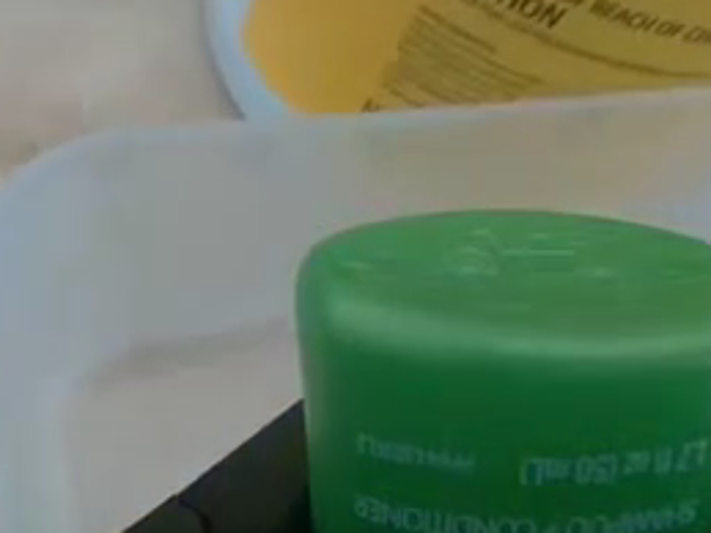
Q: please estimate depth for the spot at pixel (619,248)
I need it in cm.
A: 7.6 cm
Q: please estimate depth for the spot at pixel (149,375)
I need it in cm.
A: 16.1 cm
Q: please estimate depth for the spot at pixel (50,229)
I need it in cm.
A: 16.6 cm
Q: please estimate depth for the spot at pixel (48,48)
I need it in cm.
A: 18.1 cm
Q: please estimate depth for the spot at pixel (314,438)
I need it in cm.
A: 7.1 cm
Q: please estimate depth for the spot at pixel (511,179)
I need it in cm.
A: 19.6 cm
